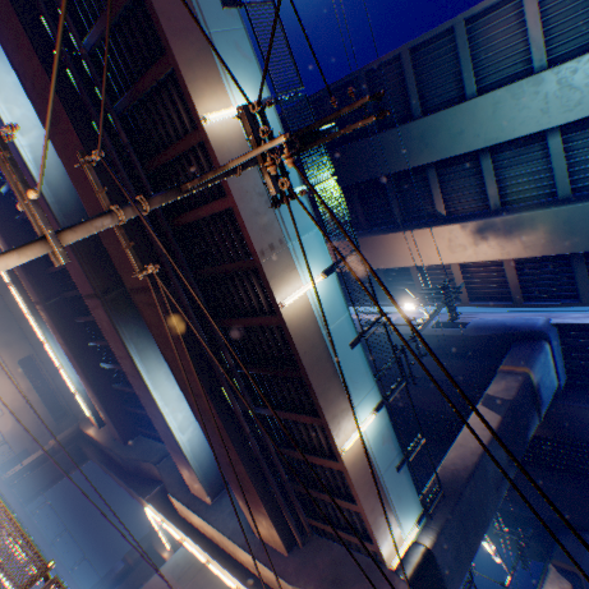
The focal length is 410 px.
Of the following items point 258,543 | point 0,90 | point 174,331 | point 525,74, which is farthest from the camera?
point 525,74

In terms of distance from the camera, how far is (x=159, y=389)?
17768mm

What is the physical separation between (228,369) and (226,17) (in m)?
10.3

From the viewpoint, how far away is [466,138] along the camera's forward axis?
19466 millimetres

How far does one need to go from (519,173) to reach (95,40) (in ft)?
60.5

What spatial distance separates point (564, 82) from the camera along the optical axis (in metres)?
16.5

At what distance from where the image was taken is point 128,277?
13.2 meters

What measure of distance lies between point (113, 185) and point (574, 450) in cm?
2985

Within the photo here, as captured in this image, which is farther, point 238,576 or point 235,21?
point 238,576

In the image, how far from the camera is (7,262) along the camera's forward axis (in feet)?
14.0

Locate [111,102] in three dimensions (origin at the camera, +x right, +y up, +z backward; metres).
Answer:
(-5.39, 5.60, -11.53)

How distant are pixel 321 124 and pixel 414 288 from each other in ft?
70.4

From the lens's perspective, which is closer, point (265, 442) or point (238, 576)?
point (265, 442)

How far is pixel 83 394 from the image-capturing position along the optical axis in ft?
100

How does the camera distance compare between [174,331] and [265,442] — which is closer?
[174,331]

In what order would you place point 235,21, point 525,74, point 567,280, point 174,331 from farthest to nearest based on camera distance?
point 567,280 → point 525,74 → point 174,331 → point 235,21

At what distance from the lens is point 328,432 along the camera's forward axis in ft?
40.9

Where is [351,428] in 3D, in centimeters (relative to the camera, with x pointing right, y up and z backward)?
(173, -423, -1305)

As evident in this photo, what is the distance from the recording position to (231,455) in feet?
47.9

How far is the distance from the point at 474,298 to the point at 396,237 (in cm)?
590

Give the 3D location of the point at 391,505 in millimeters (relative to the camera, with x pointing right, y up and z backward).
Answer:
(3229, -7229, -14320)

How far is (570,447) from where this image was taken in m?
26.9

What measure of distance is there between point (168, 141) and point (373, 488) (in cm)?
1254
